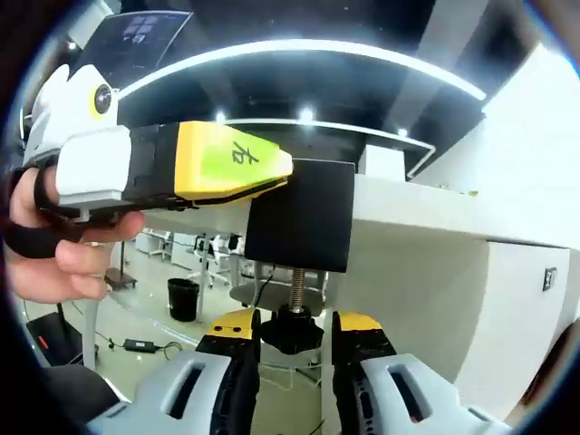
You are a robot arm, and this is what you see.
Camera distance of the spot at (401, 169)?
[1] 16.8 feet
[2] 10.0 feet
2
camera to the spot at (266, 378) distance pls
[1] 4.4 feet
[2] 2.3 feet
2
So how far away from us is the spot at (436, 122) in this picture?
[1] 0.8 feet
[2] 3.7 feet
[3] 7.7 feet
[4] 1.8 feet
3
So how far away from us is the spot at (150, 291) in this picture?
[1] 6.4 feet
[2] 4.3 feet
2
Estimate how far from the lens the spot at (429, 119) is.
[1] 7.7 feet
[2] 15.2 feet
1
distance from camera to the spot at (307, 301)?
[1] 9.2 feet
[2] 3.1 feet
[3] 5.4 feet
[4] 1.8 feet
2
